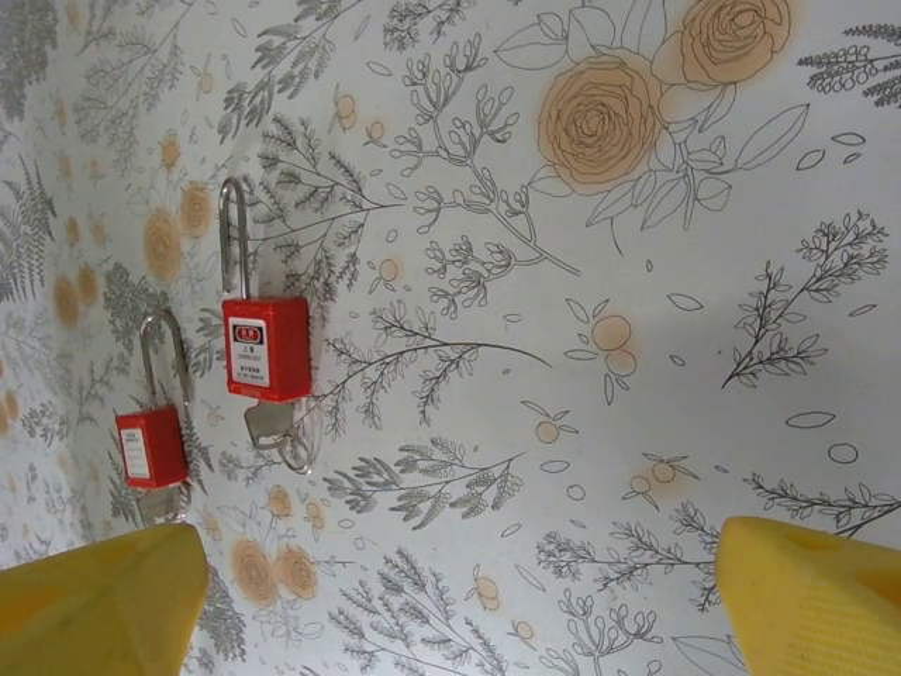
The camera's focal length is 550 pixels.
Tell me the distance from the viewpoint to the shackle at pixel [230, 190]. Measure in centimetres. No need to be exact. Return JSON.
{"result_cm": 27}
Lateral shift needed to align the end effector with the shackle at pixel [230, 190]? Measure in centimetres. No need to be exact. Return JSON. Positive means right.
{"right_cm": -11}
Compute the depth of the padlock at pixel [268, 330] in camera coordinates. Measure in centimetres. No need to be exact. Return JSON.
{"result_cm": 24}
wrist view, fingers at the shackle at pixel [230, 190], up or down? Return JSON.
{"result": "up"}
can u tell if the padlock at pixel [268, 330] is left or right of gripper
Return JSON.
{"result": "left"}
